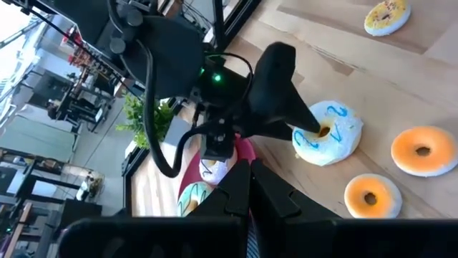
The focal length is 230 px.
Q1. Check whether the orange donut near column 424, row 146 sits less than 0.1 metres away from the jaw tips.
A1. nope

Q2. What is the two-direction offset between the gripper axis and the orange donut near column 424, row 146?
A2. 0.171 metres to the right, 0.032 metres down

